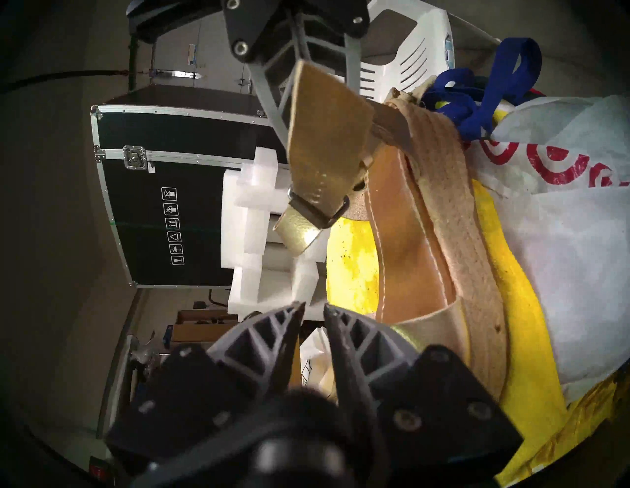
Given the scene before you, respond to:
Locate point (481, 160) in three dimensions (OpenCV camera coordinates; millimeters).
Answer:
(131, -64, 174)

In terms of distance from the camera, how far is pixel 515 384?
0.100 meters

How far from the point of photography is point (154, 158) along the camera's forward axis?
0.944 meters

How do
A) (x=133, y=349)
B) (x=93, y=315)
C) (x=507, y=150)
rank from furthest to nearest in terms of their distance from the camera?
(x=93, y=315)
(x=133, y=349)
(x=507, y=150)

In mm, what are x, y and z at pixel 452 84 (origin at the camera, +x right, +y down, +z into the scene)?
(140, -160, 216)

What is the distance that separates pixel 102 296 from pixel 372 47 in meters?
3.896

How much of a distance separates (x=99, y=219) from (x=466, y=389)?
12.402 ft

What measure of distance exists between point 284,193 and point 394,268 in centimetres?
72.4

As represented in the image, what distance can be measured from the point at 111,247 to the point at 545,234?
392.5 cm

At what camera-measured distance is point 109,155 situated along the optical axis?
88.0 centimetres

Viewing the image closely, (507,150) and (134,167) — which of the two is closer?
(507,150)

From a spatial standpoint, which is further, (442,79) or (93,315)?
(93,315)

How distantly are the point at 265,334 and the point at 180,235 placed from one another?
4.277 feet

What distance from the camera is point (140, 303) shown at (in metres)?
2.662

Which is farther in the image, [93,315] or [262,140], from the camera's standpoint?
[93,315]

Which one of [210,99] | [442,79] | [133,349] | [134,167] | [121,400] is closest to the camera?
[442,79]

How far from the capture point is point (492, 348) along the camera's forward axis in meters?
0.103

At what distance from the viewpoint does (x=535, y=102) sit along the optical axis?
5.03 inches

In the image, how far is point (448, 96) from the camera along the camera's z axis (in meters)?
0.226

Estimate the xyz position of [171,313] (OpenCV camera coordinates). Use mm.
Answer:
(-1695, 846, 2677)

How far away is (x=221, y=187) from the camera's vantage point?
1.092m

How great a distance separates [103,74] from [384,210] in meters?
3.105

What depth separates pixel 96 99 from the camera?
2016mm
